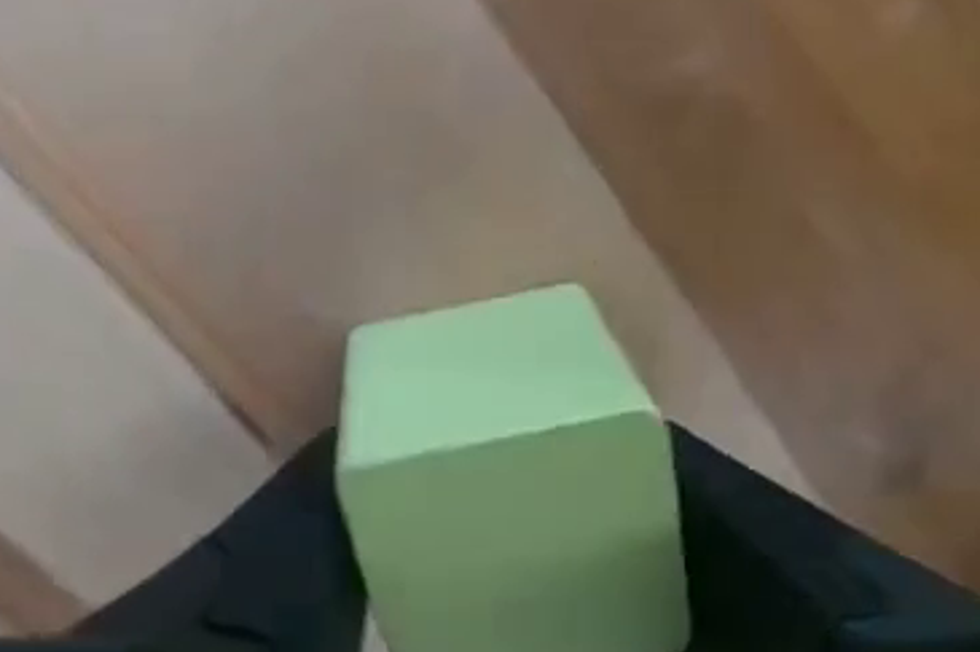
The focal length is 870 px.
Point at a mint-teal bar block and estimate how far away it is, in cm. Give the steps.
Location: (508, 508)
Opposite edges: (348, 525), (669, 460)
Size in the image = √((669 − 348)² + (525 − 460)²) = 328 px
Real size ≈ 3.0 cm
Depth = focal length × real size ÷ size in the image = 870 × 3.0 ÷ 328 = 8.0 cm
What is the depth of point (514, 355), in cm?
9.2
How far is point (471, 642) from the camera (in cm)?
8.4
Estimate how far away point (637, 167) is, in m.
0.102
